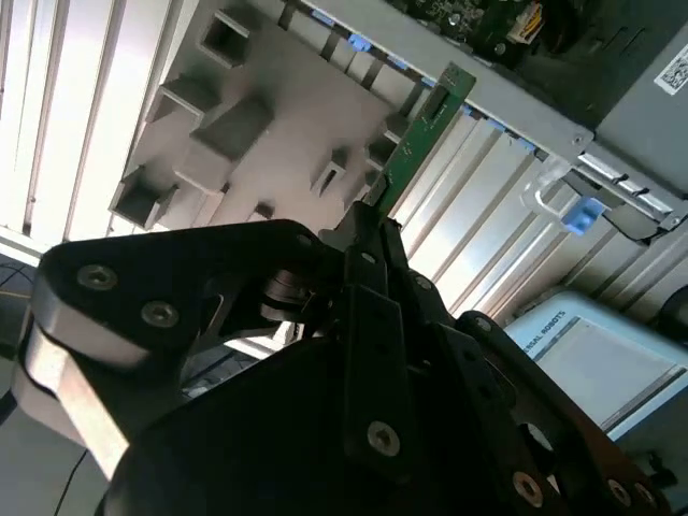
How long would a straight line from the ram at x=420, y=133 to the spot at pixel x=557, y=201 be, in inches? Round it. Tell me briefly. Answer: 5 inches
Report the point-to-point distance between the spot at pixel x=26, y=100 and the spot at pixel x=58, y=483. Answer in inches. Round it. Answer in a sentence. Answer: I get 63 inches.
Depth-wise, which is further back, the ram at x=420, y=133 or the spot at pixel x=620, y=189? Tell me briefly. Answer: Farther: the spot at pixel x=620, y=189
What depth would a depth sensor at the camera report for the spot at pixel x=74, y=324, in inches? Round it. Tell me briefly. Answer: Somewhere near 3 inches.
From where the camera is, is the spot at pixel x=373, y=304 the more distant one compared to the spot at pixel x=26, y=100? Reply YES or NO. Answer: NO
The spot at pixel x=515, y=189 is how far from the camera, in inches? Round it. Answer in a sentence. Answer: The spot at pixel x=515, y=189 sits about 15 inches away.
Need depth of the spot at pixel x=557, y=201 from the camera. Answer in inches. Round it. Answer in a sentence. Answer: The depth is 10 inches.
